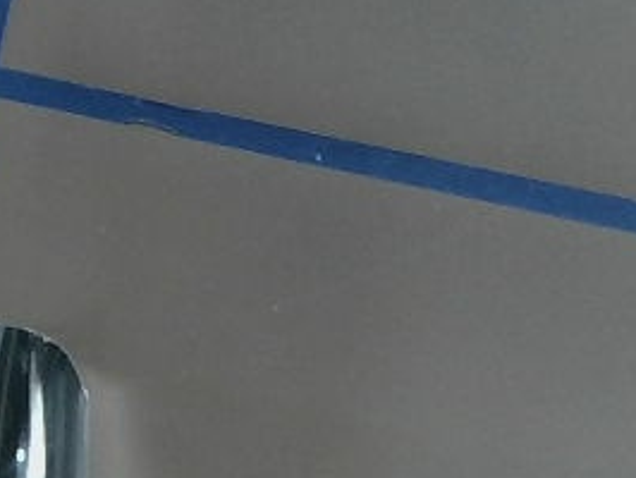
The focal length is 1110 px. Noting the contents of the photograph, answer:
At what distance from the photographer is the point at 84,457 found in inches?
13.63

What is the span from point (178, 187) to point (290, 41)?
5.9 cm

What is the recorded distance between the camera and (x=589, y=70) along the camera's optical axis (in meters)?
0.354

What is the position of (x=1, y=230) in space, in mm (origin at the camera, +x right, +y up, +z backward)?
(-102, 3, -352)

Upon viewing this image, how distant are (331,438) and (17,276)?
0.113 m

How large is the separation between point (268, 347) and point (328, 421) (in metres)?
0.030

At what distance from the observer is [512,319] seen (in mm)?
350

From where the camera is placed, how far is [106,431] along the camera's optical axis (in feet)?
1.140

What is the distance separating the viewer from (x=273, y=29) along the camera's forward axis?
35.5 cm

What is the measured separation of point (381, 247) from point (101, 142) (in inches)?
3.77

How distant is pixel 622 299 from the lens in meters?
0.350

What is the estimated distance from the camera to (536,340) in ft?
1.145

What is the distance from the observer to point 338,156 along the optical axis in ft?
1.156

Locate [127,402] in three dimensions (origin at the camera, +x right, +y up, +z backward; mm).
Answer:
(-61, -52, -348)

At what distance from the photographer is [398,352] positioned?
0.349 meters

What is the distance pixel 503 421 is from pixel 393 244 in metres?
0.065

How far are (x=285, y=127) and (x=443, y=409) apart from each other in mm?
102

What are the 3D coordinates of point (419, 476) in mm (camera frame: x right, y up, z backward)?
(31, -74, -347)
